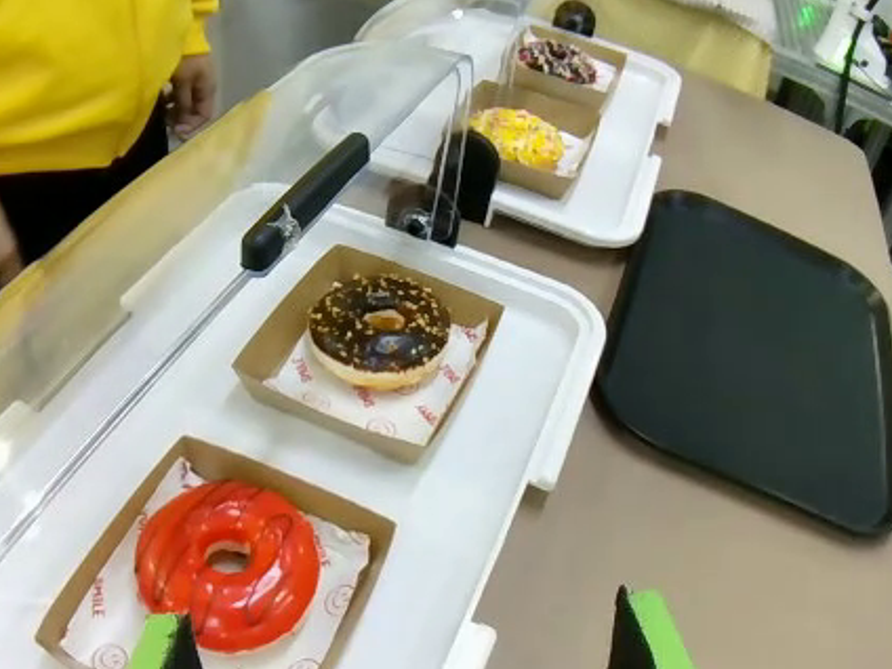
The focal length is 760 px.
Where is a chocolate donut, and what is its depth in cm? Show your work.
Position in the image: (377, 327)
Edge pixels: (310, 331), (449, 331)
Apparent size = 449 - 310 = 139 px
True size: about 8.9 cm
Distance = focal length * true size / apparent size = 760 * 8.9 / 139 = 48.7 cm
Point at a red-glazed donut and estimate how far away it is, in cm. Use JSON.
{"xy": [242, 611], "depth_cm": 34.4}
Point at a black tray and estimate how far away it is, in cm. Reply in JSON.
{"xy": [747, 362], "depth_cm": 54.4}
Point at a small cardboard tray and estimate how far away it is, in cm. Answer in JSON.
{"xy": [278, 335], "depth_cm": 48.7}
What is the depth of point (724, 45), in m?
1.326
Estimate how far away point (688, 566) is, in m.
0.422
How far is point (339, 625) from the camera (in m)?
0.377
